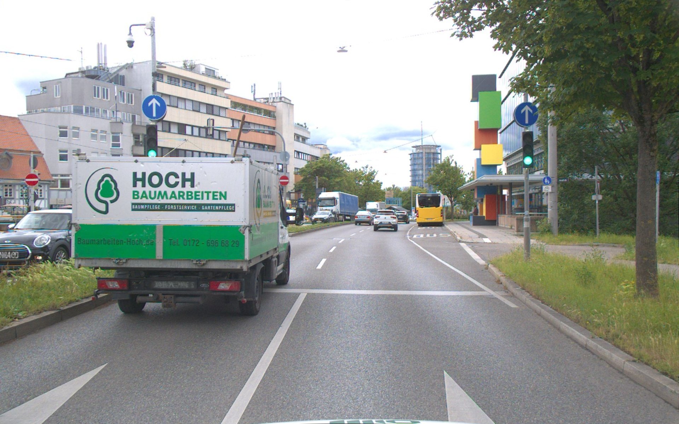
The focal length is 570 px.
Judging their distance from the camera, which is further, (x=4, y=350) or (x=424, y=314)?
(x=424, y=314)

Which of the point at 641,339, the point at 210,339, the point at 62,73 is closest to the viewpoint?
the point at 641,339

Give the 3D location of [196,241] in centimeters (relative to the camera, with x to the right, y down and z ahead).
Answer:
(-163, 35, 627)

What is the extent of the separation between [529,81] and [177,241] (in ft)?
24.8

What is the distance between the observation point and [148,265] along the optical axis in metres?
6.26

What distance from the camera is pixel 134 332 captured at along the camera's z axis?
7.04 metres

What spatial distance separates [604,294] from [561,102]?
2.91m

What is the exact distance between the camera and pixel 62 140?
235 feet

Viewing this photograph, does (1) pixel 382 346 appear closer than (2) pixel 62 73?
Yes

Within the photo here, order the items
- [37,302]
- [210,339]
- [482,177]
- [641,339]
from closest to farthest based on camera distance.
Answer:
[641,339] < [210,339] < [37,302] < [482,177]

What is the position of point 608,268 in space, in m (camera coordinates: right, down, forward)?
(5.26, 1.15, 11.41)

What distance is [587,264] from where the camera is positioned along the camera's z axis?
11.9 metres

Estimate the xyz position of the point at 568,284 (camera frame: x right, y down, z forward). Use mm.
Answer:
(3852, 1247, 9831)

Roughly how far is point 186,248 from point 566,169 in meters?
28.4

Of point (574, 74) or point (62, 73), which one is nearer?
point (574, 74)

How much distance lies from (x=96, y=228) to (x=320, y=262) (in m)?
10.3

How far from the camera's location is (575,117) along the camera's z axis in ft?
30.4

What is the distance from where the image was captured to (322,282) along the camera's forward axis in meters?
11.9

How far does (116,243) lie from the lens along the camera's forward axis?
6232 mm

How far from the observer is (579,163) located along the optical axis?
29.8 meters

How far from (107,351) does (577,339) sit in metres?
5.44

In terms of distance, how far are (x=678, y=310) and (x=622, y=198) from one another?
1196 inches

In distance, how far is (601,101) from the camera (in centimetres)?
854
